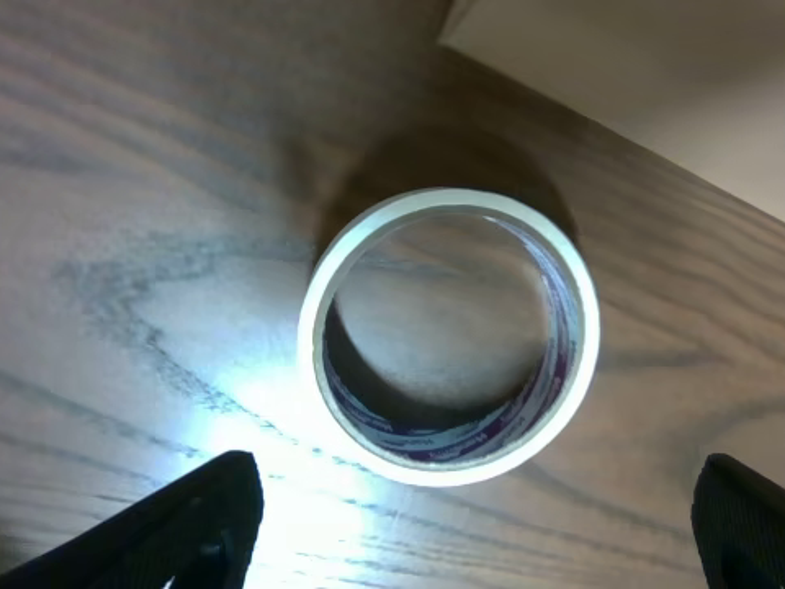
Input: I'm wondering whether the tape roll at (x=460, y=455) is less wide than 0.2 metres.
Output: yes
Input: Can you tell how far the tape roll at (x=460, y=455) is from the camera? Round it.
Output: 0.17 metres
